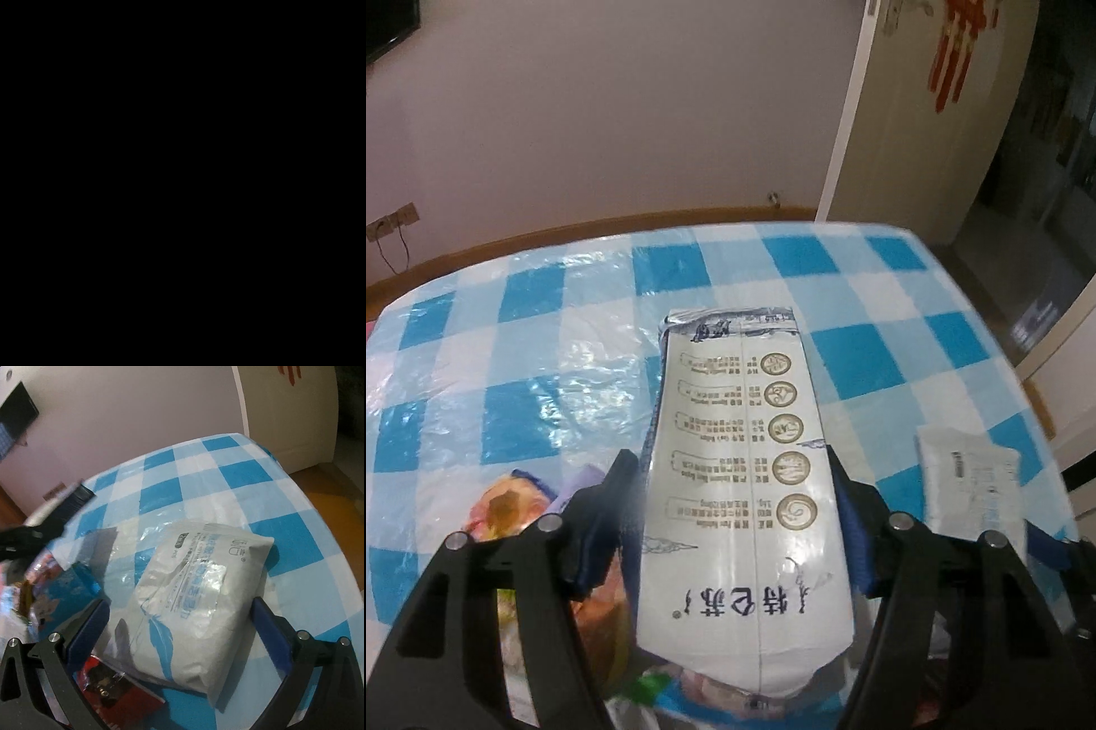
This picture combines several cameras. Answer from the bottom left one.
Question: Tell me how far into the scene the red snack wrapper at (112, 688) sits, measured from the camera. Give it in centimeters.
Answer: 8.3 centimeters

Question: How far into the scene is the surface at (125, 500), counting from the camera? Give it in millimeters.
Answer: 231 millimeters

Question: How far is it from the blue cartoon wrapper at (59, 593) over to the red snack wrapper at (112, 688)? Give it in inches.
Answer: 4.1 inches

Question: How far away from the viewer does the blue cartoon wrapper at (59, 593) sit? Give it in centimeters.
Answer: 13.4 centimeters

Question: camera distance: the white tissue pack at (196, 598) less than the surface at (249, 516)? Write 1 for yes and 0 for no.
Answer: 1

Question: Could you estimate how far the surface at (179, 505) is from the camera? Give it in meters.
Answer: 0.191 meters

